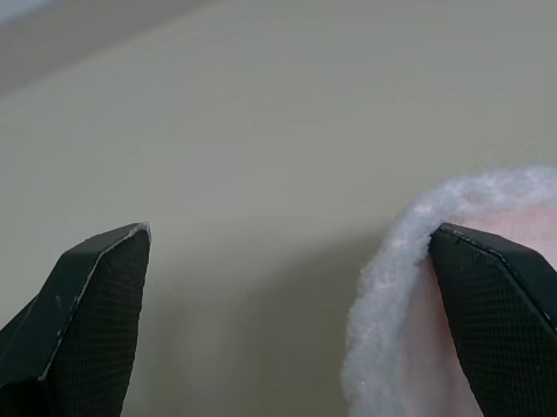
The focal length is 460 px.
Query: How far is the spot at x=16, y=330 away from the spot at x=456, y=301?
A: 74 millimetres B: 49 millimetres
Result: A: 74 millimetres
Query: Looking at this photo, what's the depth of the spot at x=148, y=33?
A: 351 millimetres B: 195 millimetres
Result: A: 351 millimetres
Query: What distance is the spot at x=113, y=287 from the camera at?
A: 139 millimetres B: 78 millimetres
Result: B: 78 millimetres
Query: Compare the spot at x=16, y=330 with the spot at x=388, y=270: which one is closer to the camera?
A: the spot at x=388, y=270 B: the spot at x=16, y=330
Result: B: the spot at x=16, y=330
